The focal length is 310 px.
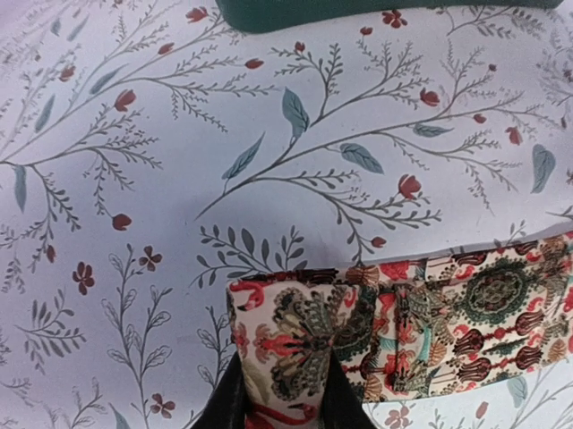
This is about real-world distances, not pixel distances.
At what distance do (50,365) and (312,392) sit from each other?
0.547ft

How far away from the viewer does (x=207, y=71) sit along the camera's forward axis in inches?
6.17

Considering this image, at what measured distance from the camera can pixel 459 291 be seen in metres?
0.115

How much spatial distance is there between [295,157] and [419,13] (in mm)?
132

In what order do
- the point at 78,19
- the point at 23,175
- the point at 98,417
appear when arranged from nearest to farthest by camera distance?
the point at 98,417 < the point at 23,175 < the point at 78,19

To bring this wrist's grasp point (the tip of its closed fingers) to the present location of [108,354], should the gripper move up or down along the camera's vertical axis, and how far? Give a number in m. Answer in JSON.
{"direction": "down", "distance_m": 0.024}

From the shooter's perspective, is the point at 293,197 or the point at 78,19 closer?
the point at 293,197

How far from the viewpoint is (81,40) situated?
177 mm

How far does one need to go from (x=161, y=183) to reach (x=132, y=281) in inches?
2.02

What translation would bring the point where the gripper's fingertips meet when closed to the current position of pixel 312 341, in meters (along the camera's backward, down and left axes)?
(0.023, -0.019, -0.007)

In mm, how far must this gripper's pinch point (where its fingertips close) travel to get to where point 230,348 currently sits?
42

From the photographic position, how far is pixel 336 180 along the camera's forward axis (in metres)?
0.138

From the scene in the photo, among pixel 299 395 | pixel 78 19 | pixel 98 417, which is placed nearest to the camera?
pixel 299 395

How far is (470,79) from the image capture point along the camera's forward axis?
14.4 centimetres

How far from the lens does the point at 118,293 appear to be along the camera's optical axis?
5.34 inches

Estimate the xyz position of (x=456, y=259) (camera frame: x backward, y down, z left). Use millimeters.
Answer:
(-120, 22, -77)

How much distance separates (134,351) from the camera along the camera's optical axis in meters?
0.129

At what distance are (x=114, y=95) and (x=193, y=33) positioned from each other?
0.063 m

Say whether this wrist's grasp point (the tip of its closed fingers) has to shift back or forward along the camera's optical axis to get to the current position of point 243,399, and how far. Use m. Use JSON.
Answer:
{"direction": "back", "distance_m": 0.029}

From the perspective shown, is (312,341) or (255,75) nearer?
(312,341)

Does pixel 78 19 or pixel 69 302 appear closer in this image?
pixel 69 302

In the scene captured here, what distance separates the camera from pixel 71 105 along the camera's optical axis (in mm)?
164

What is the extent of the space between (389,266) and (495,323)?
0.198 ft

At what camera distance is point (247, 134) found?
14.6 centimetres

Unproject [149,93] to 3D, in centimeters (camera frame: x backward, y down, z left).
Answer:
(-15.8, -6.8, 7.9)

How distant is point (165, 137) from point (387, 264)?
12.6 cm

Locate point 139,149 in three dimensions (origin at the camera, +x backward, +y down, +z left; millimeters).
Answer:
(-150, -33, 78)
